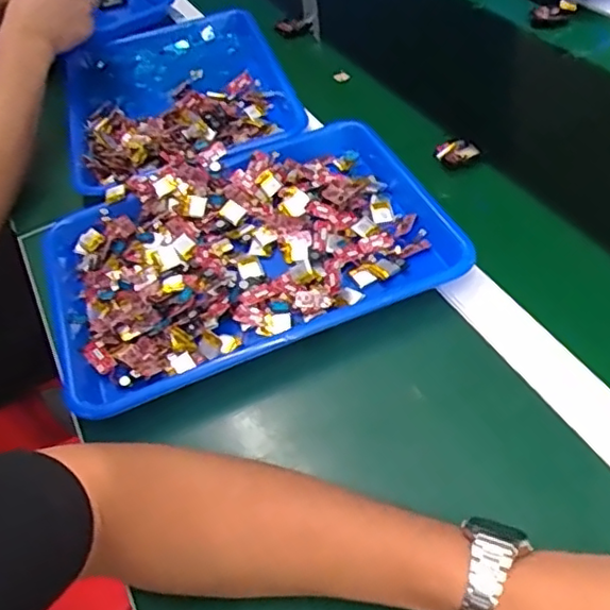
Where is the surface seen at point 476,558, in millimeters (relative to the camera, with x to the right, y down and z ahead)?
(85, 125, 322)

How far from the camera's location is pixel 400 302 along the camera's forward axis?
0.514m

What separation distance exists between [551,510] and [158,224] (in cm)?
38.6

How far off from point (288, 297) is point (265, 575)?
232mm

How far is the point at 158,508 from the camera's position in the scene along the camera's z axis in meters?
0.350

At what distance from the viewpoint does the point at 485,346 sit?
1.526ft

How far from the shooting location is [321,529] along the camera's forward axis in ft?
1.121

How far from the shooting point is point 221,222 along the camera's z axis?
0.603 m

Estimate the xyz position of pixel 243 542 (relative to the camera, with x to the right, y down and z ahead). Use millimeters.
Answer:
(-32, 126, 348)

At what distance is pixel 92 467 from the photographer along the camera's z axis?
0.368 meters

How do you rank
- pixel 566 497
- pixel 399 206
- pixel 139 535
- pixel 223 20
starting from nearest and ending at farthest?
pixel 139 535, pixel 566 497, pixel 399 206, pixel 223 20

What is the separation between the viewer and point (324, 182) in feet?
2.013

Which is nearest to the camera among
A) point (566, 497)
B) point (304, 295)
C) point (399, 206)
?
point (566, 497)

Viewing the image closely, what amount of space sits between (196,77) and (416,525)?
2.135 feet

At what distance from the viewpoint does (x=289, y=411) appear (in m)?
0.476

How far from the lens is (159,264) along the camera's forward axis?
0.553 meters

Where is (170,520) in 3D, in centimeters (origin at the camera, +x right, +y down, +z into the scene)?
(-7.1, 11.4, 34.8)

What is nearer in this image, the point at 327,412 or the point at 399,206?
the point at 327,412

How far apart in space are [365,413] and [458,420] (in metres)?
0.065

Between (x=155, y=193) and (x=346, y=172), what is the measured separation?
7.16 inches

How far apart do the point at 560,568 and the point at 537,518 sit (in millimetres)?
91

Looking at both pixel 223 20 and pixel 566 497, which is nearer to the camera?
pixel 566 497

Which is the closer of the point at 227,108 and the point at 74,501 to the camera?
the point at 74,501
